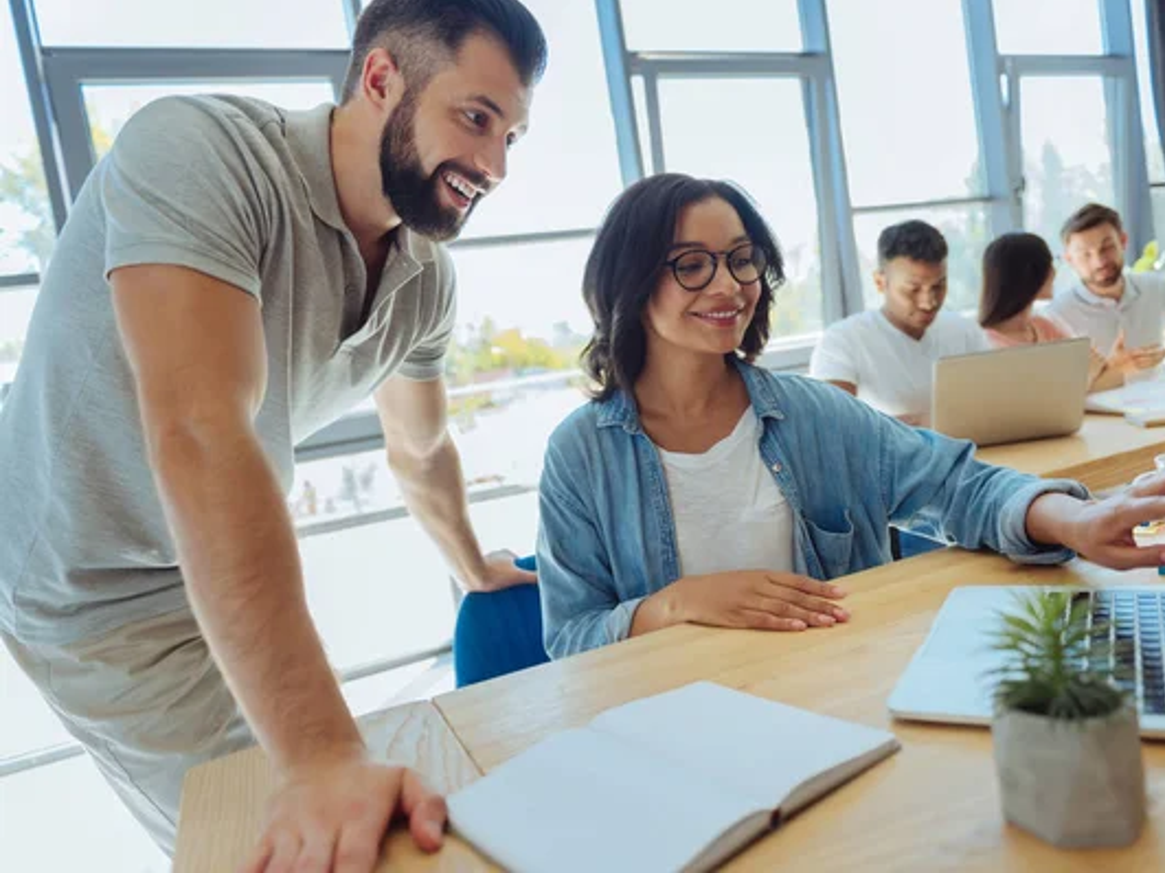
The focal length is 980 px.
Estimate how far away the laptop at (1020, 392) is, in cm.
229.1
